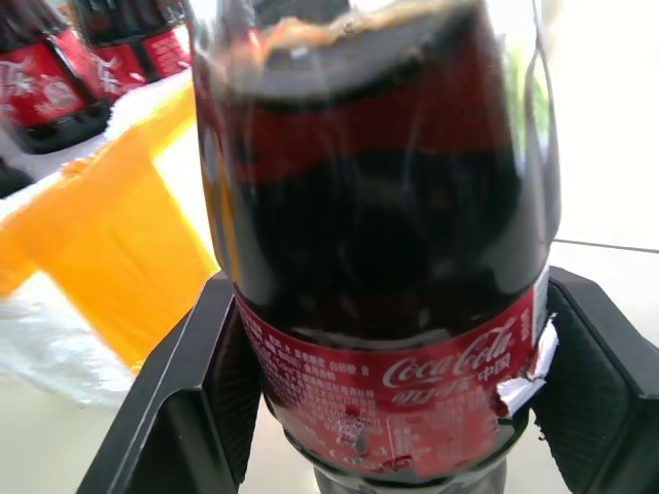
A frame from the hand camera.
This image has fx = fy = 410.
From where the camera sits, does the surface at <38, 301> lie nearer than the surface at <108, 83>? (yes/no)
yes
Measure how much further back the surface at <59, 358> is relative to the surface at <272, 334>.
7.0 centimetres
The surface at <584, 326>: more than 8.5 centimetres from the lens or not? (yes/no)
no
Depth of the surface at <113, 151> minus depth of the surface at <228, 478>?
5.8 centimetres
